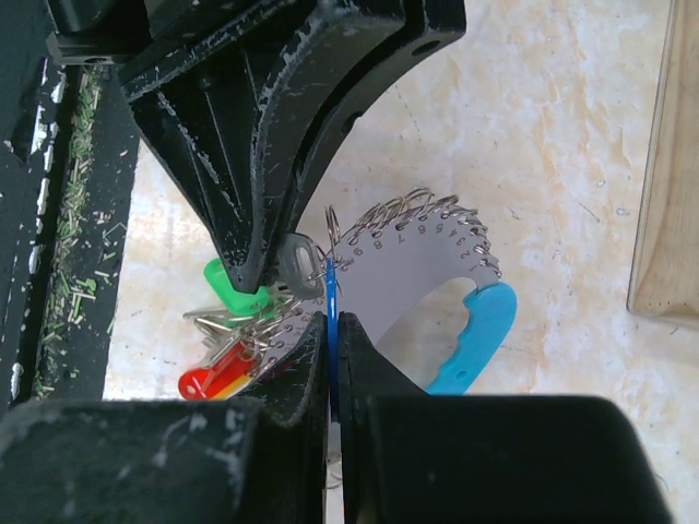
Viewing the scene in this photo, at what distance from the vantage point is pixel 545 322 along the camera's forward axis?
0.277 metres

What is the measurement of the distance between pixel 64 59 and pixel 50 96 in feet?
0.458

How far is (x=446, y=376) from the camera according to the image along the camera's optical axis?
0.751 feet

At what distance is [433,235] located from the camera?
172 mm

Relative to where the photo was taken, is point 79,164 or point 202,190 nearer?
point 202,190

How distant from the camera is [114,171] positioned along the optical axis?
0.248 metres

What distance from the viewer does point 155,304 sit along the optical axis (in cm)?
23.5

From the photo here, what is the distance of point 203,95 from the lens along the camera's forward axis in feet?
0.437

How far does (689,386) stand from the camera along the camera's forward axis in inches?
11.61

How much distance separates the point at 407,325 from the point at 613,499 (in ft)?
0.751

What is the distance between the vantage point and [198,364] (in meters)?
0.238

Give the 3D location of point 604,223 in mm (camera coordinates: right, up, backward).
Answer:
(172, 29, -286)

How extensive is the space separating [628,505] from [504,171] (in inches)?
10.48

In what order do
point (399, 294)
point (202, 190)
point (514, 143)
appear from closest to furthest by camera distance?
point (202, 190) < point (399, 294) < point (514, 143)

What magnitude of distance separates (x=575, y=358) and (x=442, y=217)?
0.176m

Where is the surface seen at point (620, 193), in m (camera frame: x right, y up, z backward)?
(0.185, 0.049, -0.289)

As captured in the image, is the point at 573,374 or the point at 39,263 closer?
the point at 39,263

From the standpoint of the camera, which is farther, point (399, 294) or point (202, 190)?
point (399, 294)

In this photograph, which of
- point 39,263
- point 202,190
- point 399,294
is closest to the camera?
point 202,190

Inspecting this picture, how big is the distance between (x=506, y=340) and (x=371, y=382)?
8.29 inches

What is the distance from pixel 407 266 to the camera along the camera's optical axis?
0.581 feet

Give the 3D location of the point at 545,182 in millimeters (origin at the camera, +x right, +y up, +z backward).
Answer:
(129, 54, -279)

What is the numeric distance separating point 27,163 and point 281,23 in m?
0.206
